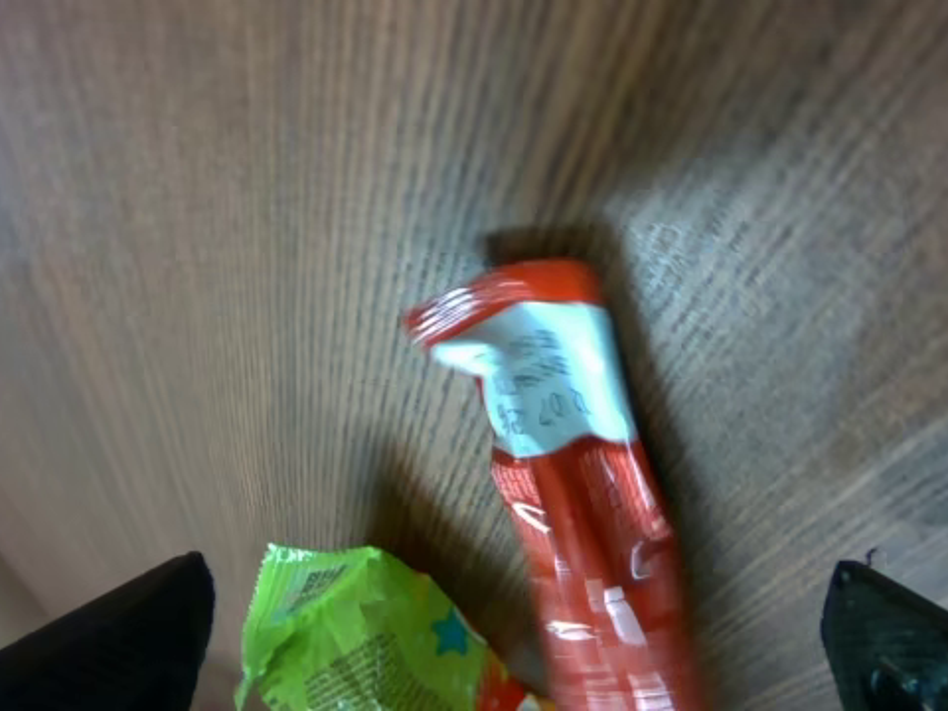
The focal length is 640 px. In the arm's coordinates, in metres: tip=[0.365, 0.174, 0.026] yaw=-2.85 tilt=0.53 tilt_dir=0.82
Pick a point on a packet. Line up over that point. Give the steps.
Packet: pixel (516, 328)
Where the gripper would land: (566, 499)
Gap right in the image ≈ -0.013 m
Gap up in the image ≈ 0.026 m
Image right, in the arm's axes = (cos(yaw), sin(yaw)) = (cos(-2.85), sin(-2.85)) = (-0.958, -0.287)
Image up, in the arm's axes = (-sin(yaw), cos(yaw)) = (0.287, -0.958)
Move = gap right * image right + gap up * image up = -0.013 * (-0.958, -0.287) + 0.026 * (0.287, -0.958) = (0.020, -0.021) m
Goal = tip + move = (0.365, 0.174) + (0.020, -0.021) = (0.385, 0.153) m
Length of the move = sqrt(0.020^2 + (-0.021)^2) = 0.029 m
Lined up to begin with (within 0.02 m)? 0.029 >= 0.02, so no
